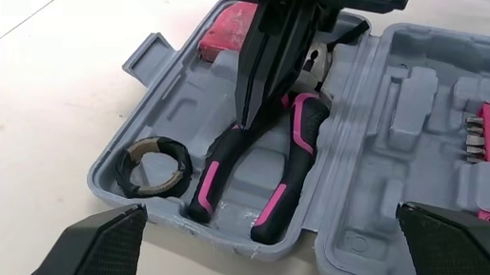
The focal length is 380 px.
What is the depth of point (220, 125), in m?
0.226
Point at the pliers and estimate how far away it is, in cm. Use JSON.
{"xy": [309, 112], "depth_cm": 21.9}
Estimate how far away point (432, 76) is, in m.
0.229
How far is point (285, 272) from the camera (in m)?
0.176
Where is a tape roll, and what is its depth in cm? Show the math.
Pixel: (129, 159)
Opposite edges: (115, 167), (192, 167)
Apparent size = 192 − 115 = 77 px
Actual size ≈ 4.4 cm
Distance from the camera = focal length × actual size ÷ apparent size = 380 × 4.4 ÷ 77 = 21.7 cm
